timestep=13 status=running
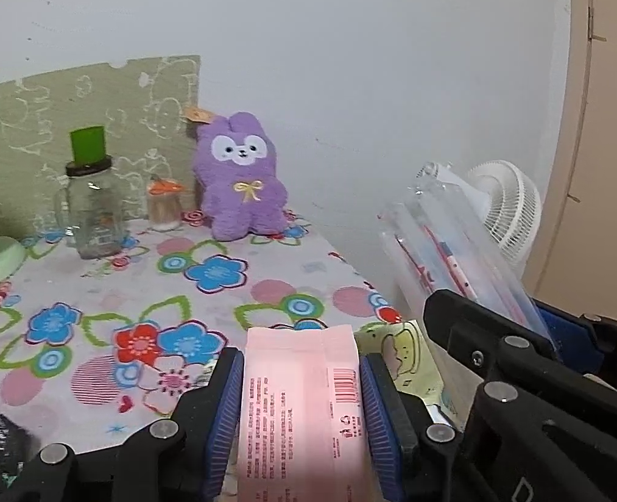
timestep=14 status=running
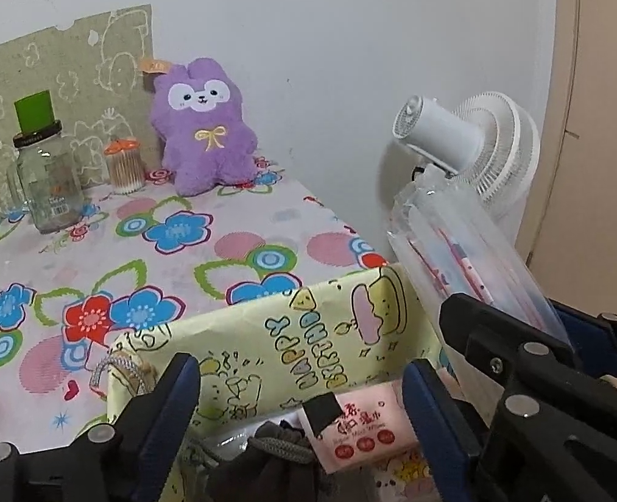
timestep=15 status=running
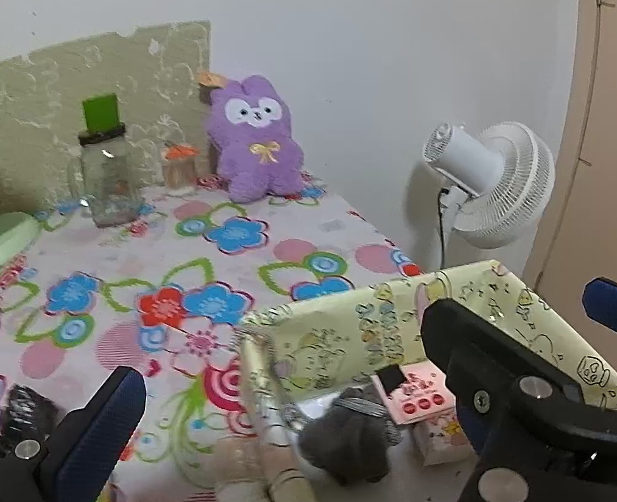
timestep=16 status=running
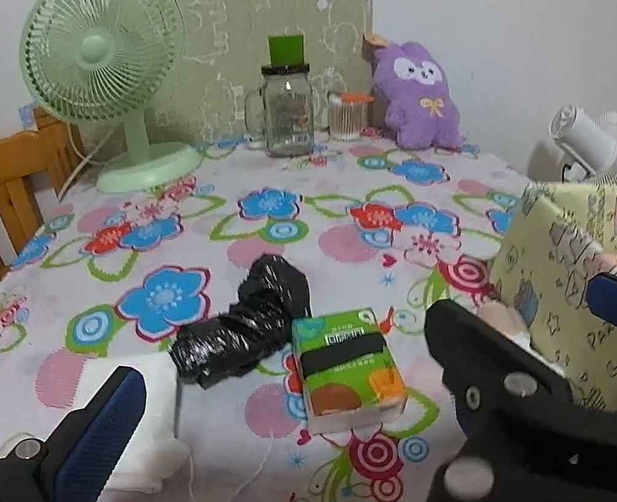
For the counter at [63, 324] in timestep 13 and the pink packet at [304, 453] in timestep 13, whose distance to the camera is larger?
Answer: The counter.
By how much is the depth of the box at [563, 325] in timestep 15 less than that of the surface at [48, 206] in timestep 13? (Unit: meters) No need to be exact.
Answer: 0.35 m.
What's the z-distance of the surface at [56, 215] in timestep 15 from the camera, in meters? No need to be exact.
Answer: Approx. 0.53 m.
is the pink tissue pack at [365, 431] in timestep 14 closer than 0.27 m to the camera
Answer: Yes.
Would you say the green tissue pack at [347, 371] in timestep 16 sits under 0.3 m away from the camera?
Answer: Yes.
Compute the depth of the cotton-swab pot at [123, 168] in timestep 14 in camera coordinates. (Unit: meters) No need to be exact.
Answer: Approx. 0.49 m.
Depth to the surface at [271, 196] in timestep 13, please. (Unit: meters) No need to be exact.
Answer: Approx. 0.57 m.
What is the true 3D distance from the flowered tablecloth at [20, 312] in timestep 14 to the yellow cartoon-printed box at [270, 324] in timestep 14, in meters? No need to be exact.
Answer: Approx. 0.30 m.
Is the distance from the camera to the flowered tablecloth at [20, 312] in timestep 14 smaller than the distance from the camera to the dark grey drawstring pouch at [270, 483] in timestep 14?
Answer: No.
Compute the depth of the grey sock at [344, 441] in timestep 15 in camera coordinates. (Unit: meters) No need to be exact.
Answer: Approx. 0.20 m.
